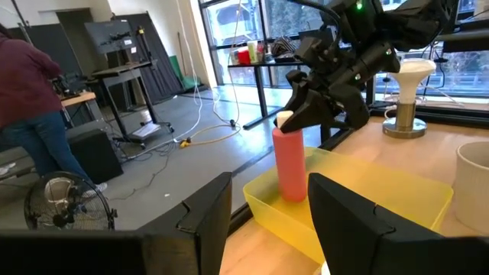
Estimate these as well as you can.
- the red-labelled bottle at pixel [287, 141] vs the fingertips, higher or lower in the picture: higher
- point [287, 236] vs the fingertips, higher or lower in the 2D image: lower
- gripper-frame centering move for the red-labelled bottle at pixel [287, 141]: 0.053 m to the right, then 0.079 m down
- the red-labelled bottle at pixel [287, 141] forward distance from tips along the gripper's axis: 0.267 m
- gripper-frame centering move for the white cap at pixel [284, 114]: 0.049 m to the right, then 0.042 m down
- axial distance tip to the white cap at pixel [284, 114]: 0.290 m
